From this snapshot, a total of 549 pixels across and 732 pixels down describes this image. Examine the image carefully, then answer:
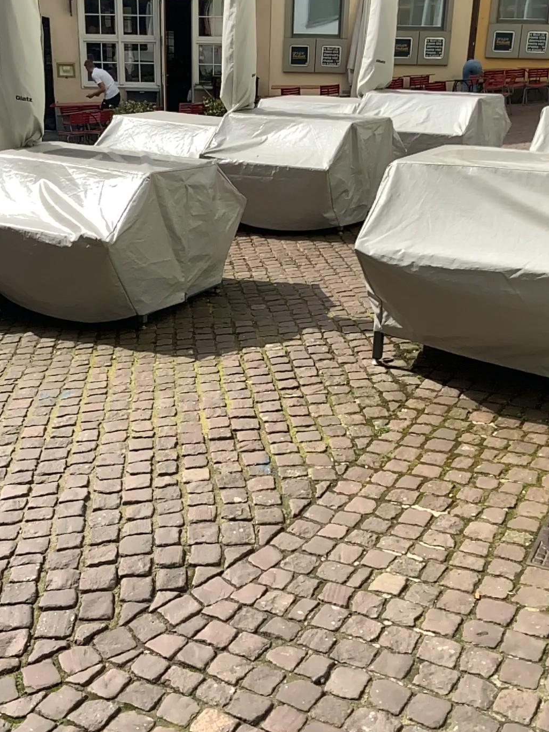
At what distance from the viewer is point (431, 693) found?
2.04 metres

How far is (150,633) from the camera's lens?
91.0 inches

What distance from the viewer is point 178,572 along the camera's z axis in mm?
2567

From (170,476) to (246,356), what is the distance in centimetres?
127

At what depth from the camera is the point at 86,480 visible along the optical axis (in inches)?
123

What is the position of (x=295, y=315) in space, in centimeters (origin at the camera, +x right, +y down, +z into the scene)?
(12, -28, 486)

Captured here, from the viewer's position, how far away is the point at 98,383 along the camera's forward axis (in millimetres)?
4036

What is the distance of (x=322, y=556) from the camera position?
8.58 ft

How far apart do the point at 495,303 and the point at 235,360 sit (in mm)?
1364

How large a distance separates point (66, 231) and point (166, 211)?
0.59 metres

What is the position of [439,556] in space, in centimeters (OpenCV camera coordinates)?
(49, 57, 257)

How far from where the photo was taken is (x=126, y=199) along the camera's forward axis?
4672 millimetres

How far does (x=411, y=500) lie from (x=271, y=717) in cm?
108

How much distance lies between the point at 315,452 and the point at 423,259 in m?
0.90

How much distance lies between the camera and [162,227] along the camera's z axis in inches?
190

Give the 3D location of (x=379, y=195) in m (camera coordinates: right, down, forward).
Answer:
(0.46, -0.75, 3.78)

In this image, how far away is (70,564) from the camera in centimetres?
261

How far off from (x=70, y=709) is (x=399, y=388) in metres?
2.16
